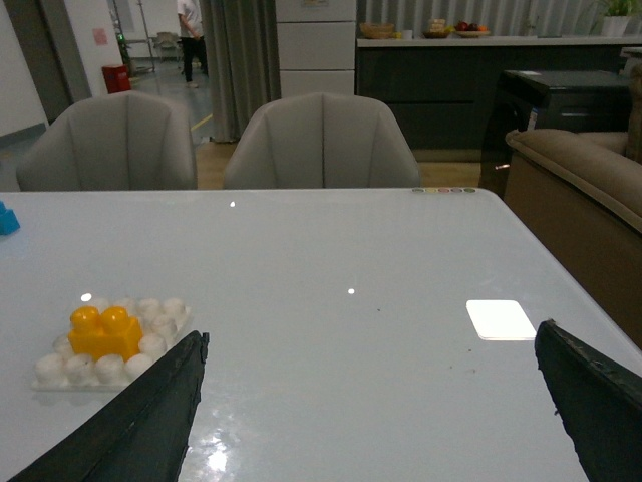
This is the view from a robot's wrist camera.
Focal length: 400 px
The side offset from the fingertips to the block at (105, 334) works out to 23.4 cm left.
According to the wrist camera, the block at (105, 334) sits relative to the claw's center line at 21.8 cm down.
